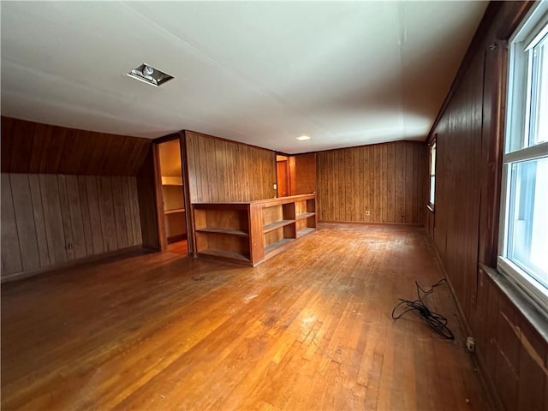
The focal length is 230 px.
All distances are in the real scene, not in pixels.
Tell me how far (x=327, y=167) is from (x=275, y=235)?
3434mm

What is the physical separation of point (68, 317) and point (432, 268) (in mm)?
4281

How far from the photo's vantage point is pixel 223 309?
2.24 meters

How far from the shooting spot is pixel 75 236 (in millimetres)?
4004

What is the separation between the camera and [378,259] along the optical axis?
354 centimetres

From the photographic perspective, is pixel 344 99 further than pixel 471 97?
Yes

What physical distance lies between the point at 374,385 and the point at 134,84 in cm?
307

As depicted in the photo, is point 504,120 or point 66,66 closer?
point 504,120

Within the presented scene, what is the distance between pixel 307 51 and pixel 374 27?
1.58 feet

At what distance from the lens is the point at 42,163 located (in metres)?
3.51

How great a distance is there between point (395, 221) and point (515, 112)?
5528 mm

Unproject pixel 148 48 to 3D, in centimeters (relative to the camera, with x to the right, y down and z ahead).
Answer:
(-92, -115, 165)

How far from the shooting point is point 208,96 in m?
2.54

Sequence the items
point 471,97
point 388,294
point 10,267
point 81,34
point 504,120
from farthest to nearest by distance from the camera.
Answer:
point 10,267, point 388,294, point 471,97, point 81,34, point 504,120

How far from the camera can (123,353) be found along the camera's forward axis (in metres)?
1.68

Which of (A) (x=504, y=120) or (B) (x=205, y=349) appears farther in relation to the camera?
(B) (x=205, y=349)

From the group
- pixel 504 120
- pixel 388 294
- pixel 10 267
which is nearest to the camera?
pixel 504 120

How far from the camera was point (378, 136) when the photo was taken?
5.19 meters

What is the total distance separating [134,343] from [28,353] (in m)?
0.78

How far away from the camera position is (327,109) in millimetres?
3135

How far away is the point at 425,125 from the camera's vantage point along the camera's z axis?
13.7ft

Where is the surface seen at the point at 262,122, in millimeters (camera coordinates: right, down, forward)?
(-191, -1365, 3736)

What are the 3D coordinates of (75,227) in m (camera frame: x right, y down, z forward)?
(-3.51, 0.39, 4.01)
